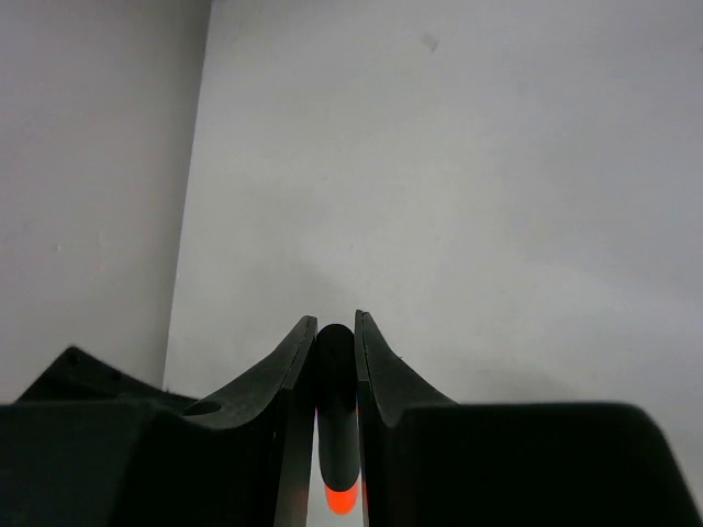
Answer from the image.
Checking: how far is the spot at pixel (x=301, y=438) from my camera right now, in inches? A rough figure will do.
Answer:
approximately 4 inches
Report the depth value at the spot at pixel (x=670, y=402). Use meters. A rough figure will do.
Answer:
approximately 0.20 meters
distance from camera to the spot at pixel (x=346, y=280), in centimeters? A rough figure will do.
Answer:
approximately 39 centimeters
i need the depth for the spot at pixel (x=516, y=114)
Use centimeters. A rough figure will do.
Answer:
approximately 27 centimeters
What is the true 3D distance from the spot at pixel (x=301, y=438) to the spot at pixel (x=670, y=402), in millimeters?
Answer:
approximately 198 millimeters
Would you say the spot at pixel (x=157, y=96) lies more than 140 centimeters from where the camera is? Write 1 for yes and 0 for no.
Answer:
0
